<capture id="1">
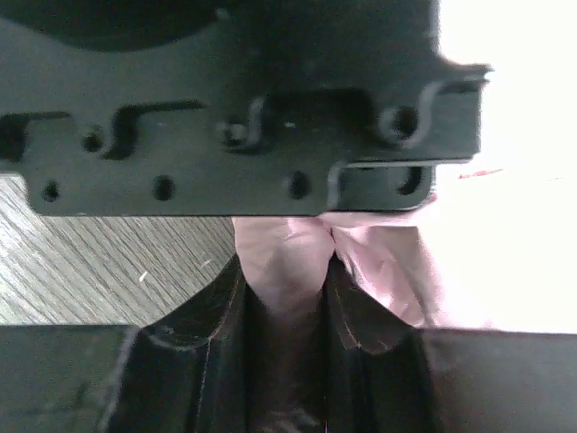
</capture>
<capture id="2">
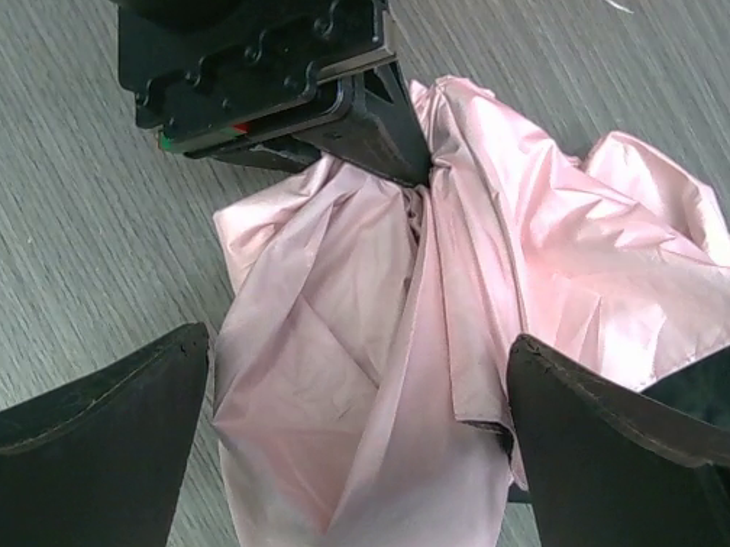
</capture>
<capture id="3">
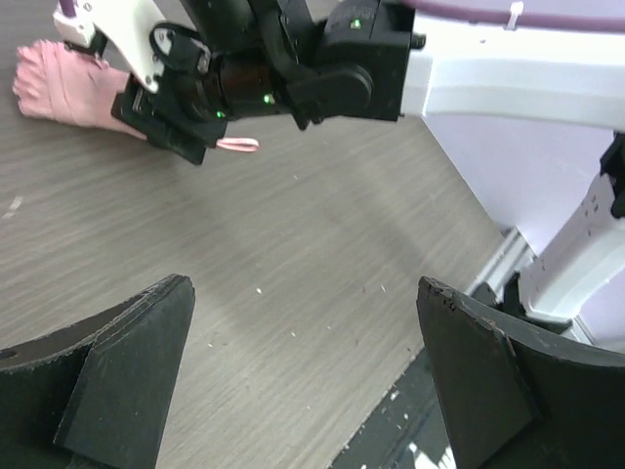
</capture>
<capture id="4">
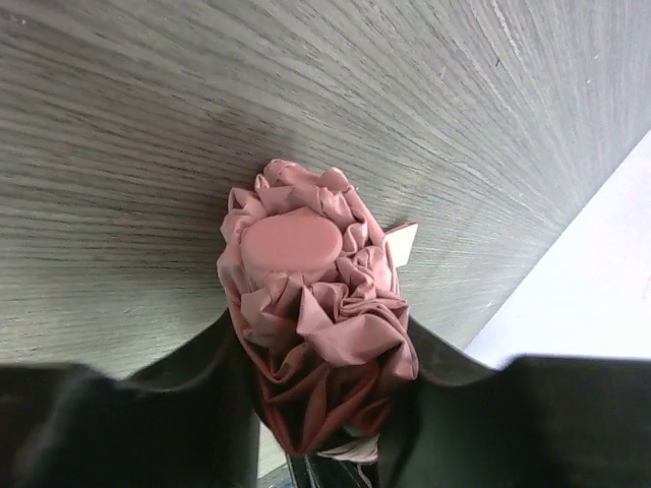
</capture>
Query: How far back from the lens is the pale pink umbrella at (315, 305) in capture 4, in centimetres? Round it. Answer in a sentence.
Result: The camera sees the pale pink umbrella at (315, 305) in capture 4 at a depth of 8 centimeters.
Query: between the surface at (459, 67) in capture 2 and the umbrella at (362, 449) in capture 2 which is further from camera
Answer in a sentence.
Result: Of the surface at (459, 67) in capture 2 and the umbrella at (362, 449) in capture 2, the more distant from the viewpoint is the surface at (459, 67) in capture 2.
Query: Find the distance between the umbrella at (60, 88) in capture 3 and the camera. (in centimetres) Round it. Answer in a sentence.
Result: From where the picture was taken, the umbrella at (60, 88) in capture 3 is about 35 centimeters away.
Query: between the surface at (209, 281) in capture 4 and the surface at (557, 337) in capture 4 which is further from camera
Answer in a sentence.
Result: Looking at the surface at (209, 281) in capture 4 and the surface at (557, 337) in capture 4, the one further back is the surface at (557, 337) in capture 4.
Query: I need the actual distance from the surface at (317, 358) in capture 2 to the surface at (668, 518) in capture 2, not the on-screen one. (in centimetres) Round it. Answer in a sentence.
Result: The real-world distance between the surface at (317, 358) in capture 2 and the surface at (668, 518) in capture 2 is approximately 11 centimeters.
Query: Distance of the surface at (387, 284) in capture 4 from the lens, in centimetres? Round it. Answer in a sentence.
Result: The picture puts the surface at (387, 284) in capture 4 at a depth of 10 centimeters.
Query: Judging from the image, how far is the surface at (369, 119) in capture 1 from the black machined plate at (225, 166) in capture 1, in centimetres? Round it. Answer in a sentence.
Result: The surface at (369, 119) in capture 1 and the black machined plate at (225, 166) in capture 1 are 2 centimeters apart.
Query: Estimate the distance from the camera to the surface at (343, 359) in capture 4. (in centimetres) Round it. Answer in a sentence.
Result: The range from the camera to the surface at (343, 359) in capture 4 is 8 centimeters.
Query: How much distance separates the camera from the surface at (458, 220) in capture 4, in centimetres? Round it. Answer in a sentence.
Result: From the lens, the surface at (458, 220) in capture 4 is about 25 centimeters away.
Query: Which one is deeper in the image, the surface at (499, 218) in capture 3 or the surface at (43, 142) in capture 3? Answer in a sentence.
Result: Between the surface at (43, 142) in capture 3 and the surface at (499, 218) in capture 3, the one lying at greater depth is the surface at (499, 218) in capture 3.
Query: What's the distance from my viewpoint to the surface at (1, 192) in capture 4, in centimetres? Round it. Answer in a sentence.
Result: The surface at (1, 192) in capture 4 sits 7 centimeters from the camera.
